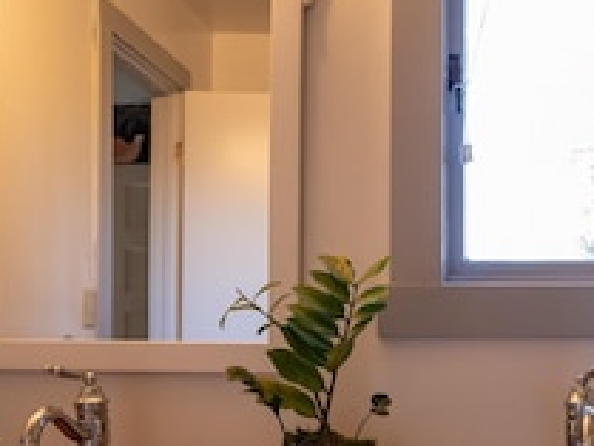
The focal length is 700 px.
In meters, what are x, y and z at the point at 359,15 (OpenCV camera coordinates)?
(0.12, -0.34, 1.26)

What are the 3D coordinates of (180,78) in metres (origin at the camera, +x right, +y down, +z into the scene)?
(-0.17, -0.23, 1.28)

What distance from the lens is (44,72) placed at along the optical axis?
1374 millimetres

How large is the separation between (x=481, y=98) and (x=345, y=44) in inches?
10.0

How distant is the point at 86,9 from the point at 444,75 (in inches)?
24.3

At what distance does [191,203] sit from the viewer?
1255mm

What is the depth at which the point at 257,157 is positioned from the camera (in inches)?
48.9

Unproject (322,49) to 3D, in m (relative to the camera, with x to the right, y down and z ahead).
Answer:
(0.06, -0.28, 1.27)

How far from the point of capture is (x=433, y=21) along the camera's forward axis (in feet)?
3.98

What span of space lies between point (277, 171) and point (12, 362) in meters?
0.55

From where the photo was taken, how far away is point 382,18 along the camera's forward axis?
1254 millimetres

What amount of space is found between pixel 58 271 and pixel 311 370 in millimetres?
541

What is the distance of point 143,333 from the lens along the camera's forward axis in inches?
49.0

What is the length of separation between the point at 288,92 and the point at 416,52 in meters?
0.22

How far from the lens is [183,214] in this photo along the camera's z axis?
1.26 metres

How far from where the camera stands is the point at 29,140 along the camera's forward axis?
1.36 metres

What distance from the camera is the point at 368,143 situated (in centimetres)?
122
